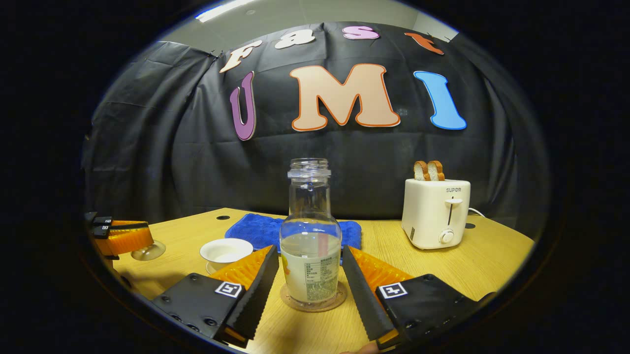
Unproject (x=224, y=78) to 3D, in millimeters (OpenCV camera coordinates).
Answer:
(-549, -691, 620)

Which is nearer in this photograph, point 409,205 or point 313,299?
point 313,299

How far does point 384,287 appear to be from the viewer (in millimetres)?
64

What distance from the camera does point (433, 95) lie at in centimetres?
38.6

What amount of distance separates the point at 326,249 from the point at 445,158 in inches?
21.76

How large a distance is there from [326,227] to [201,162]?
2.742 feet

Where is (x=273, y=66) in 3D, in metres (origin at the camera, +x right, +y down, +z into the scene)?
(-0.201, -0.620, 0.534)

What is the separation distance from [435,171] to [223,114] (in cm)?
91.3

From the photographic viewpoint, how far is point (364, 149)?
0.499 meters

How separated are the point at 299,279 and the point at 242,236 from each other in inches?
10.92

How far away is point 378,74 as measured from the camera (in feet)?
1.429

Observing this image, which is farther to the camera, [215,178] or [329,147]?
[215,178]

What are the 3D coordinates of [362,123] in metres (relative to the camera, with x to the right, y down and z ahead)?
(0.157, -0.223, 0.484)

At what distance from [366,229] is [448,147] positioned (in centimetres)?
44.7

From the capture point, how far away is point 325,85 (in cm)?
49.2

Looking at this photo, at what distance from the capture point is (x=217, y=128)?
64.8cm

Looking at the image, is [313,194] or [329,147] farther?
[329,147]

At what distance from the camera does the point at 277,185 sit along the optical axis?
599 millimetres

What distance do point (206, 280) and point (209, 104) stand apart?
0.997 m

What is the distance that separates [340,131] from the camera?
0.512 metres

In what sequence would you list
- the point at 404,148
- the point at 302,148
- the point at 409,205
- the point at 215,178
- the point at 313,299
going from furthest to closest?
the point at 215,178 → the point at 302,148 → the point at 404,148 → the point at 409,205 → the point at 313,299

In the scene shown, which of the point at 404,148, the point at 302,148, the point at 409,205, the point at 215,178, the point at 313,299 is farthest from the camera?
the point at 215,178

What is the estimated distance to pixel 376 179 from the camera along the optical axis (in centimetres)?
50.6
